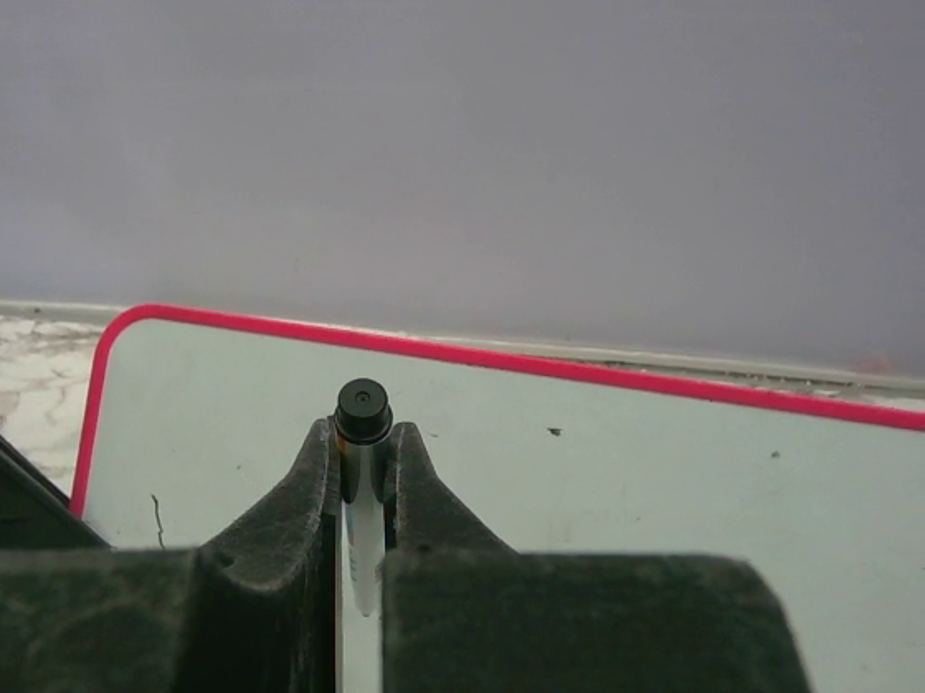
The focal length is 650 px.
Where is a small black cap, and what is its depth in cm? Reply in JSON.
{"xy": [360, 416], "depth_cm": 11.1}
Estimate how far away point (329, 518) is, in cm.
9.3
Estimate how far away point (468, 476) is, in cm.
22.7
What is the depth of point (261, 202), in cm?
62.2
